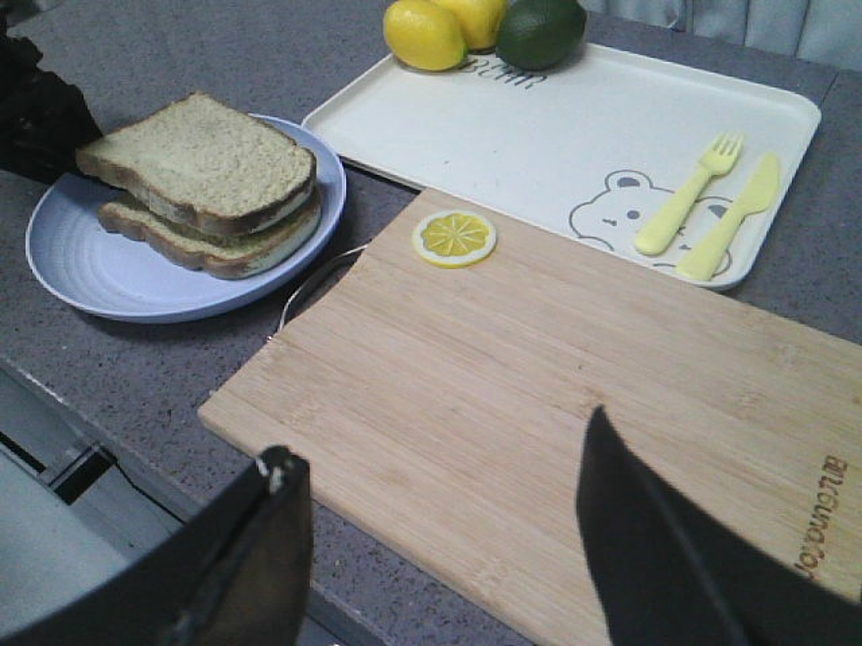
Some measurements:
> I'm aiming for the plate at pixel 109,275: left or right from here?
left
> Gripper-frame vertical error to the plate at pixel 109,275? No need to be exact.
down 7cm
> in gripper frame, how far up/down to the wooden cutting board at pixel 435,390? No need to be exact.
down 11cm
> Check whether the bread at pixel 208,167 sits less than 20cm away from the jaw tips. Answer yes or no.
no
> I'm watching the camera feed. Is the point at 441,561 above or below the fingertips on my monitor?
below
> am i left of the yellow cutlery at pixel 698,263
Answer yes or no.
yes
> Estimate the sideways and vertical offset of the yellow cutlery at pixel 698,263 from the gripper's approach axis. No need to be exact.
right 18cm / down 6cm
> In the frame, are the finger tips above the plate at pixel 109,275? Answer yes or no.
no
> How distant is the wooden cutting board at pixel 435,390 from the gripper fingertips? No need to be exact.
approximately 26cm
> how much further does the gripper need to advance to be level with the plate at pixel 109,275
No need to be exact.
approximately 35cm
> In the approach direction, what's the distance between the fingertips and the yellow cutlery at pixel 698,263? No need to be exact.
approximately 33cm
